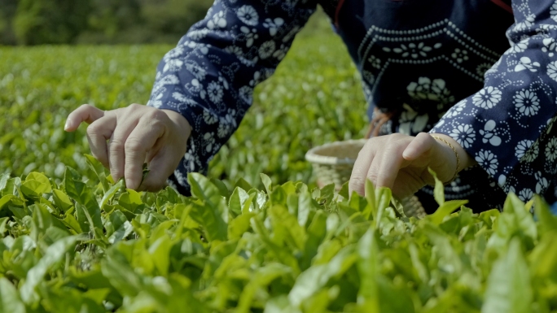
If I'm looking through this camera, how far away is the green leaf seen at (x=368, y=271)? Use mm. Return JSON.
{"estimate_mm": 631}
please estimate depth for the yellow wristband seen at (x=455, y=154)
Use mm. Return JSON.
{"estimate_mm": 914}
